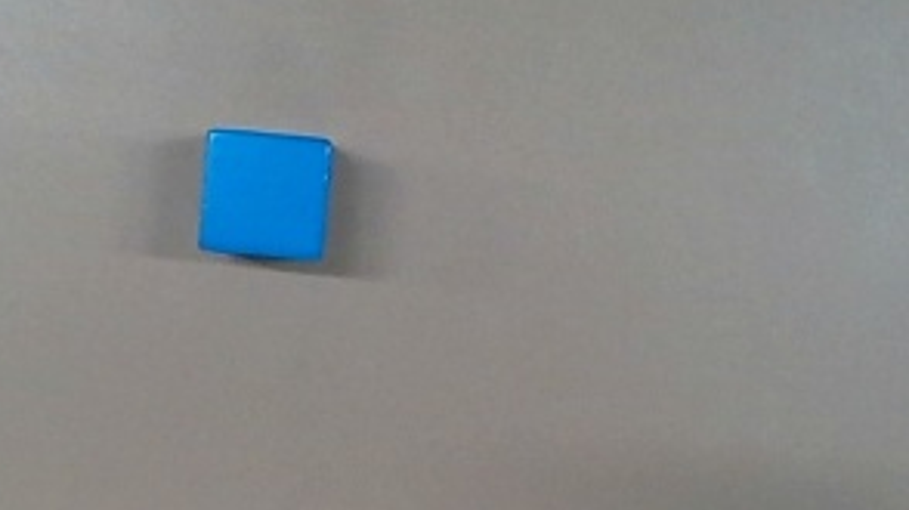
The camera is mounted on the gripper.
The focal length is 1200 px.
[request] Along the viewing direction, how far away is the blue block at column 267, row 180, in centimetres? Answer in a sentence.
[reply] Seen from the camera, the blue block at column 267, row 180 lies at a depth of 48.2 centimetres.
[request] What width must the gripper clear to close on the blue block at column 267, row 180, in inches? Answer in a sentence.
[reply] A gripper closing on the blue block at column 267, row 180 needs an opening of about 2.0 inches.
